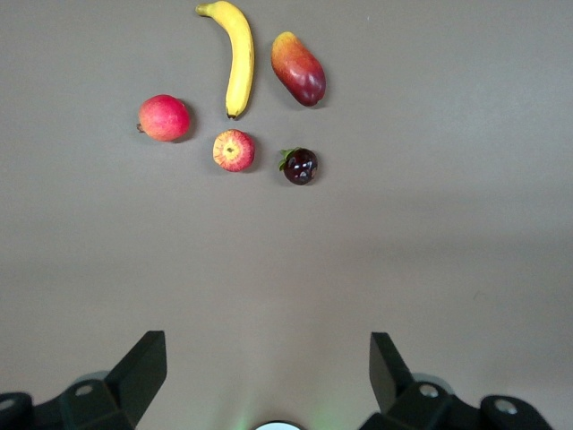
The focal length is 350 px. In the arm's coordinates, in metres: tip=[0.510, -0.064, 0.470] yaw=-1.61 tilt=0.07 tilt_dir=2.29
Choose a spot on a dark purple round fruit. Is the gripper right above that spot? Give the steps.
Dark purple round fruit: at (302, 165)
Spot straight below the gripper: (298, 216)
Error right in the picture ≈ 0.009 m
Error up in the picture ≈ 0.092 m
Picture right, in the arm's axes = (cos(yaw), sin(yaw)) = (cos(-1.61), sin(-1.61)) = (-0.039, -0.999)
Picture up, in the arm's axes = (-sin(yaw), cos(yaw)) = (0.999, -0.039)
Move = error right × picture right + error up × picture up = 0.009 × (-0.039, -0.999) + 0.092 × (0.999, -0.039) = (0.092, -0.013) m
Goal = tip + move = (0.510, -0.064) + (0.092, -0.013) = (0.602, -0.077) m
Length of the move = √(0.092² + (-0.013)²) = 0.093 m
Lined up (within 0.02 m)? 0.093 ≥ 0.02, so no
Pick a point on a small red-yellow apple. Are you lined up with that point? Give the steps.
Small red-yellow apple: at (234, 149)
Spot straight below the gripper: (298, 216)
Error right in the picture ≈ -0.099 m
Error up in the picture ≈ 0.119 m
Picture right, in the arm's axes = (cos(yaw), sin(yaw)) = (cos(-1.61), sin(-1.61)) = (-0.039, -0.999)
Picture up, in the arm's axes = (-sin(yaw), cos(yaw)) = (0.999, -0.039)
Move = error right × picture right + error up × picture up = -0.099 × (-0.039, -0.999) + 0.119 × (0.999, -0.039) = (0.123, 0.094) m
Goal = tip + move = (0.510, -0.064) + (0.123, 0.094) = (0.633, 0.030) m
Length of the move = √(0.123² + 0.094²) = 0.155 m
Lined up (within 0.02 m)? 0.155 ≥ 0.02, so no
